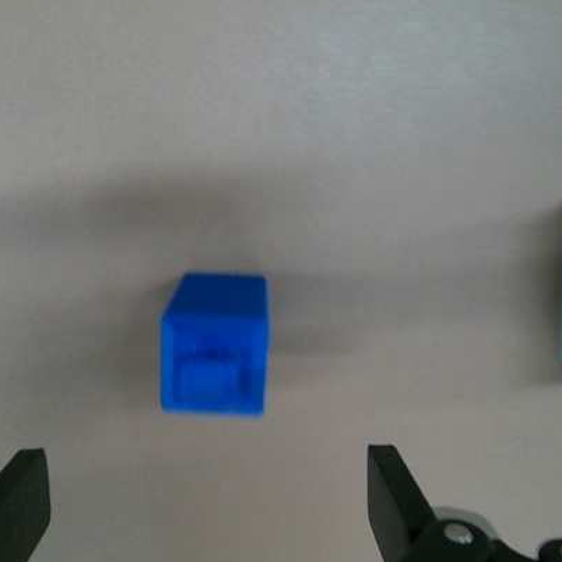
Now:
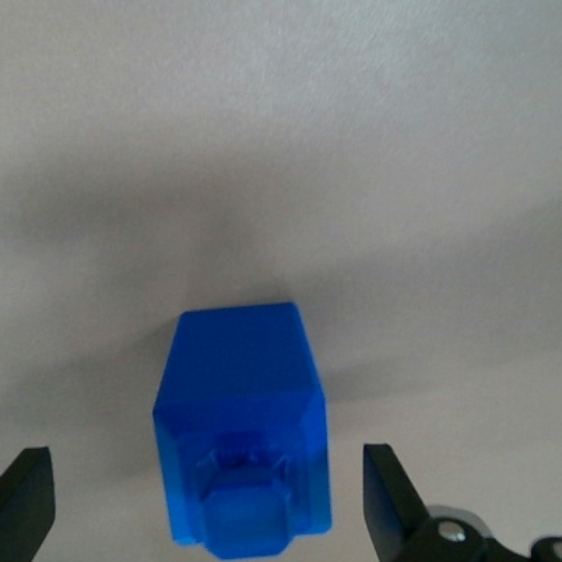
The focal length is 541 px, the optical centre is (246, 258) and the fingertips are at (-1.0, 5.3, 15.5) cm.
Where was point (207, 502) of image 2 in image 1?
[187, 371]
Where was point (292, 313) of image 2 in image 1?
[262, 282]
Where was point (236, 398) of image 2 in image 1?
[213, 319]
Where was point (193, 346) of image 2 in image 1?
[191, 289]
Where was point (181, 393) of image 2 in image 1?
[181, 310]
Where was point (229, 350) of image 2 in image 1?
[214, 297]
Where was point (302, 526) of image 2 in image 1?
[245, 406]
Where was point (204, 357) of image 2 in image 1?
[196, 298]
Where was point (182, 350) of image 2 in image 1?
[183, 291]
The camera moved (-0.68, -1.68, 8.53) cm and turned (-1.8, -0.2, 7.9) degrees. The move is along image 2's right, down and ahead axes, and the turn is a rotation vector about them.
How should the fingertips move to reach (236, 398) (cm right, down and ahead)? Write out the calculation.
In image 1: (213, 319)
Lens distortion: small
Without the rotation = (213, 319) rotated by (1.8, 0.2, -7.9) degrees = (222, 306)
Disparity in y = 306 − 398 = -92 px
Pixels from centre = 306 − 258 = 48 px
Depth = (focal length × move down − pixels from centre × move ahead) ÷ disparity = (541 × (-1.68) − 48 × 8.53) ÷ (-92) = (-908.88 − 409.44) ÷ (-92) = -1318.32 ÷ (-92) = 14.3 cm
Right of the camera = (x − centre x) × depth ÷ focal length = (236 − 246) × 14.3 ÷ 541 = -0.3 cm
Down from the camera = (y − centre y) × depth ÷ focal length = (398 − 258) × 14.3 ÷ 541 = 3.7 cm
From the fingertips = (right, down, depth) − fingertips = (-0.3, 3.7, 14.3) − (-1.0, 5.3, 15.5) = (0.7, -1.6, -1.2) cm
Is that point where the fingertips would close? maybe
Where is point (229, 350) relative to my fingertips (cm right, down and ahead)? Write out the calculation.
In image 1: (214, 297)
Lens distortion: small
Without the rotation = (214, 297) rotated by (1.8, 0.2, -7.9) degrees = (220, 284)
Disparity in y = 284 − 350 = -66 px
Pixels from centre = 284 − 258 = 26 px
Depth = (focal length × move down − pixels from centre × move ahead) ÷ disparity = (541 × (-1.68) − 26 × 8.53) ÷ (-66) = (-908.88 − 221.78) ÷ (-66) = -1130.66 ÷ (-66) = 17.1 cm
Right of the camera = (x − centre x) × depth ÷ focal length = (229 − 246) × 17.1 ÷ 541 = -0.5 cm
Down from the camera = (y − centre y) × depth ÷ focal length = (350 − 258) × 17.1 ÷ 541 = 2.9 cm
From the fingertips = (right, down, depth) − fingertips = (-0.5, 2.9, 17.1) − (-1.0, 5.3, 15.5) = (0.5, -2.4, 1.6) cm
Is that point where the fingertips would close? no
